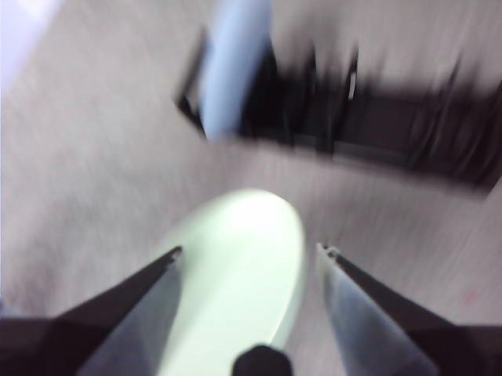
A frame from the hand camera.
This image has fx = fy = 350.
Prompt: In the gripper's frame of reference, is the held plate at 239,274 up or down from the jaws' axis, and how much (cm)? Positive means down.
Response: 10.2

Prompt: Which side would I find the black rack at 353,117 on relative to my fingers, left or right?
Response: right

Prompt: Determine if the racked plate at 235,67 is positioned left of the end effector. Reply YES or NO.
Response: YES

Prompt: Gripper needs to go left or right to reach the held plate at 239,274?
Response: left

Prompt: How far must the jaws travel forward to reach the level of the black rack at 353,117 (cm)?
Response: 35.9

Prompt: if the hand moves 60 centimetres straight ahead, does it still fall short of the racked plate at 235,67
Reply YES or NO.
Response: NO

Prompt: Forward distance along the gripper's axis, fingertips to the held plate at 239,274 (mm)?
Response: 132

